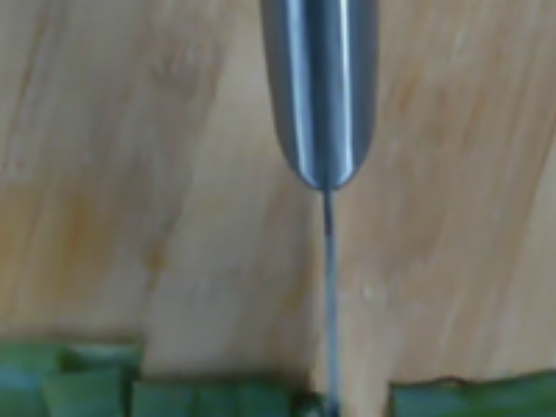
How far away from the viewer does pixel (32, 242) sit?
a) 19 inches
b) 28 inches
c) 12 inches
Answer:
c
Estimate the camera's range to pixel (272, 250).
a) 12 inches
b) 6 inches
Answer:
a
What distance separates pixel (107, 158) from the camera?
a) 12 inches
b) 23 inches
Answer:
a
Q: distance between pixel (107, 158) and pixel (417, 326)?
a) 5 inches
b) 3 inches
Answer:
b
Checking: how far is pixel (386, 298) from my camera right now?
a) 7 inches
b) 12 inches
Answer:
b
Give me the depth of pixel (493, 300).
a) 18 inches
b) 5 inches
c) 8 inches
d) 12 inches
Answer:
d
